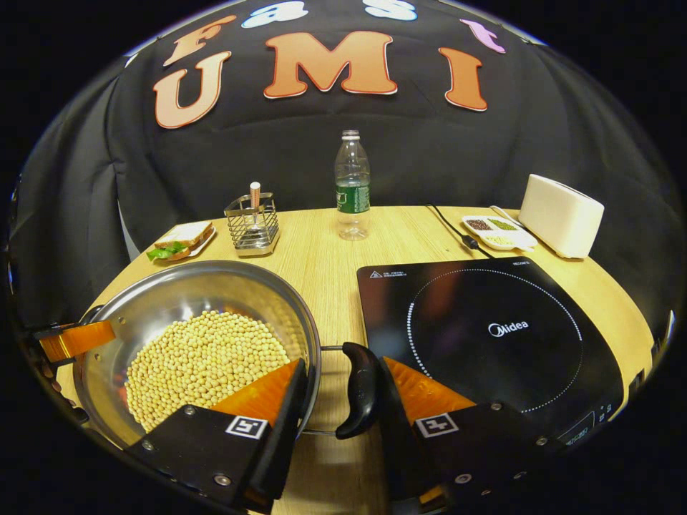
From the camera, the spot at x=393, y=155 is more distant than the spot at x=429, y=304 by thirty-eight centimetres.
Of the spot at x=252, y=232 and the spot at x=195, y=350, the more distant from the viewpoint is the spot at x=252, y=232.
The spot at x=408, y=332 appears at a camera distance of nineteen centimetres.
